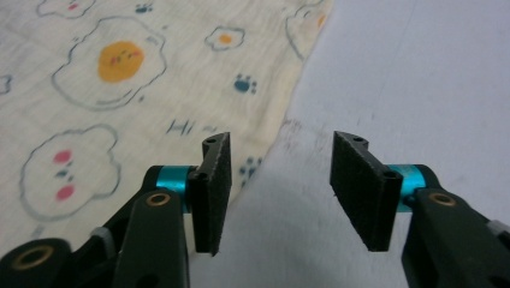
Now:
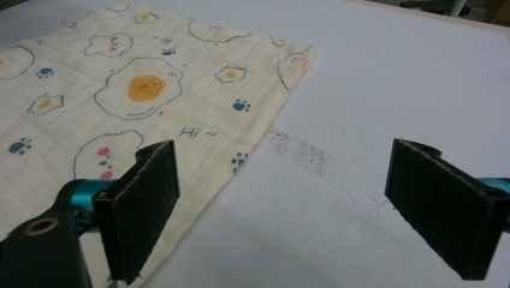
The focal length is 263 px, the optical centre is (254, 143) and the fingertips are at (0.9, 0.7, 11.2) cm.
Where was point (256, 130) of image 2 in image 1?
[270, 121]
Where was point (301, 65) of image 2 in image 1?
[316, 22]
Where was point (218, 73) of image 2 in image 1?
[209, 37]
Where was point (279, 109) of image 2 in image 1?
[294, 88]
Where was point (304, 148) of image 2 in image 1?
[322, 141]
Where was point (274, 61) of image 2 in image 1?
[281, 17]
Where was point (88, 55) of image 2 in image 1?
[42, 17]
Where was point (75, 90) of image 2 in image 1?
[26, 68]
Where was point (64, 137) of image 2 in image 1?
[9, 137]
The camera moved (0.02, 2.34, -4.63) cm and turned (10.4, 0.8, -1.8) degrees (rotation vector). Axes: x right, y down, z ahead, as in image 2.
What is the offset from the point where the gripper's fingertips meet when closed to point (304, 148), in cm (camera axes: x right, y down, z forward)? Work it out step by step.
In image 1: (322, 141)
Lens distortion: small
Without the rotation = (322, 141) rotated by (-10.4, -0.8, 1.8) degrees = (318, 191)
Shift in y = 191 − 148 = 43 px
Pixels from centre = 191 − 143 = 48 px
Depth = (focal length × move down − pixels from centre × move ahead) / shift = (263 × 2.34 − 48 × (-4.63)) / 43 = (615.42 − (-222.24)) / 43 = 837.66 / 43 = 19.5 cm
Right of the camera = (x − centre x) × depth / focal length = (304 − 254) × 19.5 / 263 = 3.7 cm
Down from the camera = (y − centre y) × depth / focal length = (148 − 143) × 19.5 / 263 = 0.4 cm
From the fingertips = (right, down, depth) − fingertips = (3.7, 0.4, 19.5) − (0.9, 0.7, 11.2) = (2.8, -0.3, 8.3) cm
Between the fingers? no
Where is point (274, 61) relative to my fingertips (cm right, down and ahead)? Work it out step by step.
In image 1: (281, 17)
Lens distortion: small
Without the rotation = (281, 17) rotated by (-10.4, -0.8, 1.8) degrees = (279, 72)
Shift in y = 72 − 61 = 11 px
Pixels from centre = 72 − 143 = -71 px
Depth = (focal length × move down − pixels from centre × move ahead) / shift = (263 × 2.34 − (-71) × (-4.63)) / 11 = (615.42 − 328.73) / 11 = 286.69 / 11 = 26.1 cm
Right of the camera = (x − centre x) × depth / focal length = (274 − 254) × 26.1 / 263 = 2.0 cm
Down from the camera = (y − centre y) × depth / focal length = (61 − 143) × 26.1 / 263 = -8.1 cm
From the fingertips = (right, down, depth) − fingertips = (2.0, -8.1, 26.1) − (0.9, 0.7, 11.2) = (1.1, -8.8, 14.9) cm
Between the fingers? no
